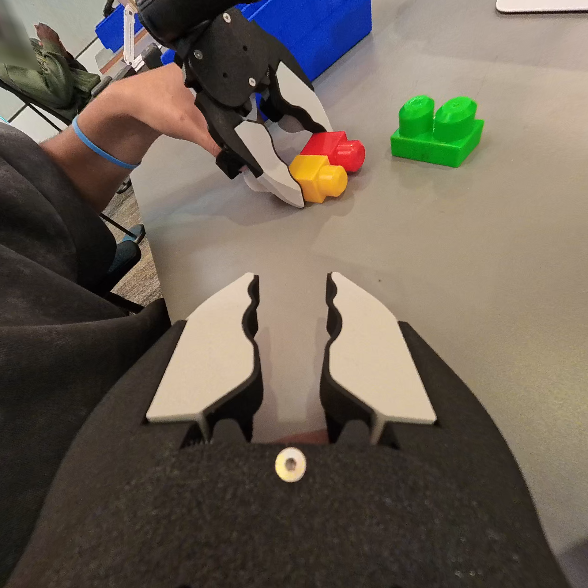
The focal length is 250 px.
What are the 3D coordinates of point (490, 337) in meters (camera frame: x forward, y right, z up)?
(0.147, 0.117, -0.026)

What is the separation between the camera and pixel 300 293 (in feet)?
0.715

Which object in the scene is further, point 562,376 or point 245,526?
point 562,376

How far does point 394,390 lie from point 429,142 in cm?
22.3

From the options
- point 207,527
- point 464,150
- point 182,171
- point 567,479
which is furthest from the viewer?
point 182,171

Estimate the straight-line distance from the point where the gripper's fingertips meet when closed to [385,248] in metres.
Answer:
0.100

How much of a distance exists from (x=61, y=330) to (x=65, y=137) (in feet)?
0.716

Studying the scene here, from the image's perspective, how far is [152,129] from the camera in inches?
10.58

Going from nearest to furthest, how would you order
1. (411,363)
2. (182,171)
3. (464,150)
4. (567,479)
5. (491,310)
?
(411,363) < (567,479) < (491,310) < (464,150) < (182,171)

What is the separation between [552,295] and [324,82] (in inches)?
15.42

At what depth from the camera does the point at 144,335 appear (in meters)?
0.253

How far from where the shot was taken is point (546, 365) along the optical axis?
132 mm

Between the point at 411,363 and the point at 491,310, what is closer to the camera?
the point at 411,363

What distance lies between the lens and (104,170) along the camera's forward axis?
11.31 inches

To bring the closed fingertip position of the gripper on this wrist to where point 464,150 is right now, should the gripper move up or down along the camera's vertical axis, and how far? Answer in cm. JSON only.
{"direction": "up", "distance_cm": 10.5}

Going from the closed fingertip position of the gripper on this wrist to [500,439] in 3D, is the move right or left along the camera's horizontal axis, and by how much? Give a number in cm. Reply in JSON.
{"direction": "right", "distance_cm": 4.9}

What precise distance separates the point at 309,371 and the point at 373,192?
0.174m

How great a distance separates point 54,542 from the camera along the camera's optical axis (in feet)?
0.139

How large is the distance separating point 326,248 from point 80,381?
0.737 feet

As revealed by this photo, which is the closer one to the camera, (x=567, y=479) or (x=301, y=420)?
(x=567, y=479)

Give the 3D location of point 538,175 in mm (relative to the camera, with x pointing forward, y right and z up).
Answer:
(176, 175, 84)

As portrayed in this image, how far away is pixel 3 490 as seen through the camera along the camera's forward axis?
0.451 ft

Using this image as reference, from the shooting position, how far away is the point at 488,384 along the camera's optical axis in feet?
0.453

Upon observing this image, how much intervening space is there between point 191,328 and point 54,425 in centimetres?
16.4

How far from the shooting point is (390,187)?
228mm

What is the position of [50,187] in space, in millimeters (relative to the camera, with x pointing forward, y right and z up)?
(262, -258, 113)

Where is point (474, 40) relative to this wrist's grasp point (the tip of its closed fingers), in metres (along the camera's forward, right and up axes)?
(0.122, 0.195, 0.263)
